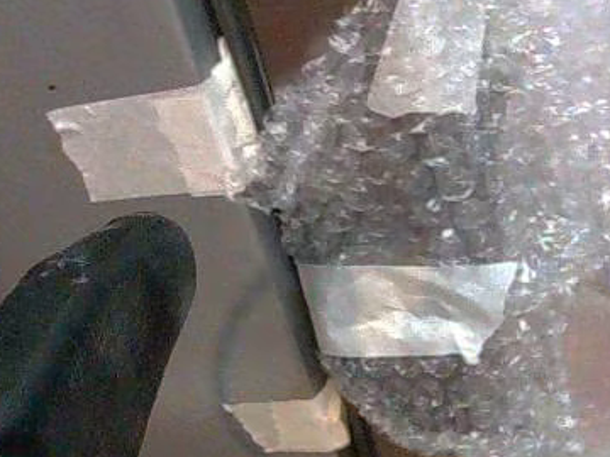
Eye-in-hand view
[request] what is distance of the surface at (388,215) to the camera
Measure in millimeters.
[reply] about 206 millimeters
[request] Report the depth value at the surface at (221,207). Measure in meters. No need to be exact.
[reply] about 0.23 meters
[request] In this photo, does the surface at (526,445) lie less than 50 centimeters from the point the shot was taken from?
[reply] yes
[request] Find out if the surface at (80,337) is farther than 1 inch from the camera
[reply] yes
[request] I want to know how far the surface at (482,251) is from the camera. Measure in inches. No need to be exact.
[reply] about 8 inches
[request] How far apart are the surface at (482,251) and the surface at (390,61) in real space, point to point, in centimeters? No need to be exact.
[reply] about 7 centimeters
